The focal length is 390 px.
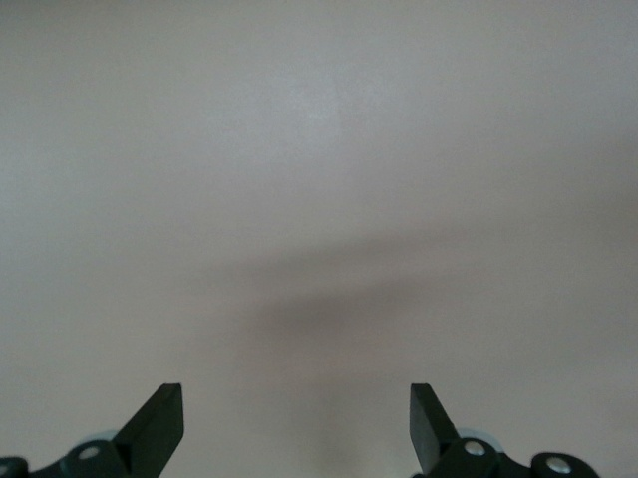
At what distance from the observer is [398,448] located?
24.29 inches

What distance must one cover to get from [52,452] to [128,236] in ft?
1.293

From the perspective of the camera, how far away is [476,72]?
505 mm

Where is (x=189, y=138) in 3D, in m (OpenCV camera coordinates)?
(-0.181, -0.143, 0.527)

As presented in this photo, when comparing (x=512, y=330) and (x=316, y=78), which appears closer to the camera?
(x=316, y=78)

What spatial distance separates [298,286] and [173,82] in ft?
1.074

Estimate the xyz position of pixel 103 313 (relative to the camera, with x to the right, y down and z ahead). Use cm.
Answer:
(-33.0, 10.6, 57.9)

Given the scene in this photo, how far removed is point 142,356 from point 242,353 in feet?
0.514

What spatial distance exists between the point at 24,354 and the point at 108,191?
29.6 cm

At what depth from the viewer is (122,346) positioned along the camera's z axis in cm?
58.9

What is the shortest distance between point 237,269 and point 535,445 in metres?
0.547

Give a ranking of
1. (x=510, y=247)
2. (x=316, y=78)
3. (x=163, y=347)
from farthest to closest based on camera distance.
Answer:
(x=163, y=347), (x=510, y=247), (x=316, y=78)

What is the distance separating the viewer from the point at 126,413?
612 millimetres

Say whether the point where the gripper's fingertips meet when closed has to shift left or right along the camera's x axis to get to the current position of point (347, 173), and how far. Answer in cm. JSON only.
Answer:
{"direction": "right", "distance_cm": 4.5}

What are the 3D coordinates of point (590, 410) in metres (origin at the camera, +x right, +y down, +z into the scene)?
(0.419, 0.262, 0.598)

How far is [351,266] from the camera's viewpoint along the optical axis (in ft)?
1.834

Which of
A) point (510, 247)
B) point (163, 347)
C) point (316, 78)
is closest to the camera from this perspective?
point (316, 78)

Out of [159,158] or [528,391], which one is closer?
[159,158]

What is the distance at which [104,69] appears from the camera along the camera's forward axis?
1.676 ft

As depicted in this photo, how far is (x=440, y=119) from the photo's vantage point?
51.8cm

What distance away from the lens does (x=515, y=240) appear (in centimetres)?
54.8

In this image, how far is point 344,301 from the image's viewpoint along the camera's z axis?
22.42 inches

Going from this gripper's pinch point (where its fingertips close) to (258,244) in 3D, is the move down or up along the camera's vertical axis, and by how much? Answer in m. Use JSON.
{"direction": "up", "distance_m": 0.061}

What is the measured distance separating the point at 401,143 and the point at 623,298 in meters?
0.400

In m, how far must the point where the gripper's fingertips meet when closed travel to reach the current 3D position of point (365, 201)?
0.402

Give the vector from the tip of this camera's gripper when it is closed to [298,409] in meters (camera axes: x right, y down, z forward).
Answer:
(-0.027, 0.200, 0.442)
